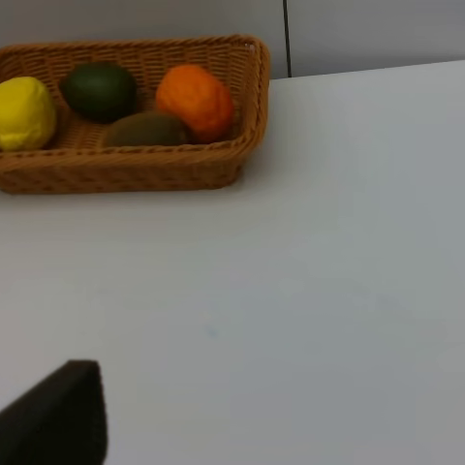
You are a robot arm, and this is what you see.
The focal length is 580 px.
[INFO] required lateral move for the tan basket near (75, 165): left
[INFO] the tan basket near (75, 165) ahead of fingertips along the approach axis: 15.2 in
